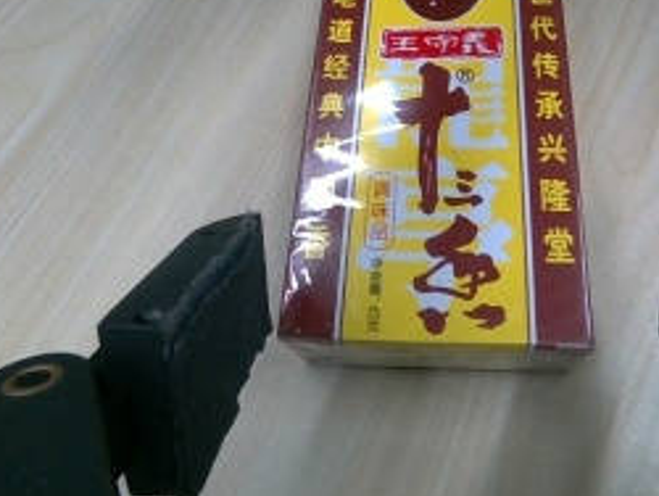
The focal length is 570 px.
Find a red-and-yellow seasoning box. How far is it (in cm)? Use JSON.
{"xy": [438, 273], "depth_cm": 10.9}
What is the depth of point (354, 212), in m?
0.115
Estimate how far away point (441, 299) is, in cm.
10.7
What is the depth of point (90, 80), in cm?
16.4
